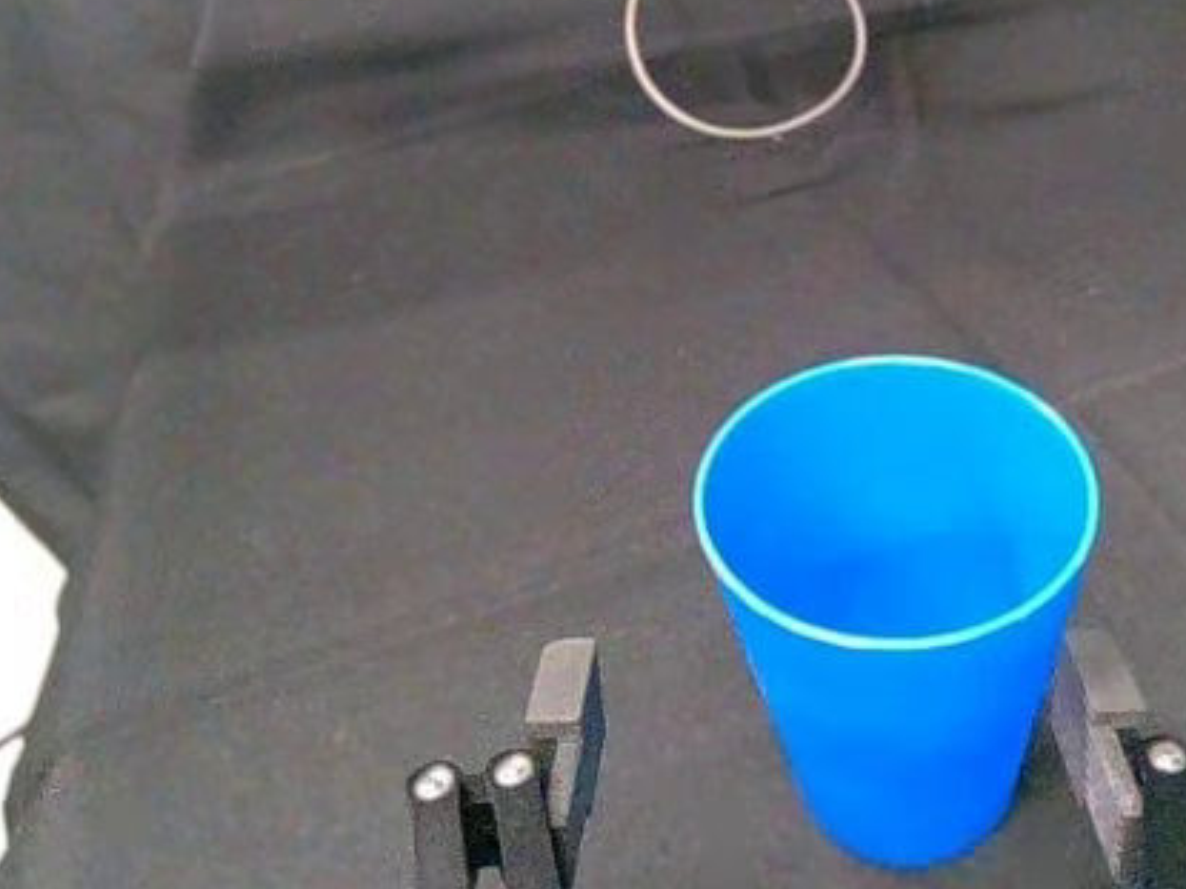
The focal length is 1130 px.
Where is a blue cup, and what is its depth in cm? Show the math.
Location: (895, 510)
Opposite edges: (840, 364), (1012, 794)
Apparent span = √((1012 - 840)² + (794 - 364)²) = 463 px
Actual span ≈ 8.5 cm
Depth = focal length × actual span / apparent span = 1130 × 8.5 / 463 = 20.7 cm
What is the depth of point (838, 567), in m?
0.23
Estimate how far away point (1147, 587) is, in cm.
25.7
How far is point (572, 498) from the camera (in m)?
0.30
